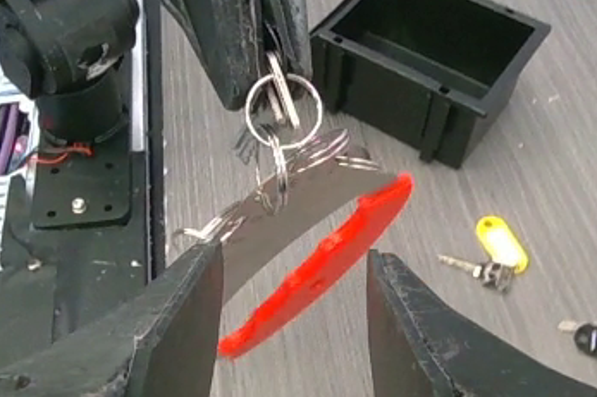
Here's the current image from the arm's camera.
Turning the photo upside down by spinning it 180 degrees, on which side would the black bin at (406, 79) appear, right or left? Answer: left
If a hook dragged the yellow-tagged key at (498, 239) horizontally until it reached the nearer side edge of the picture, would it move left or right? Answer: right
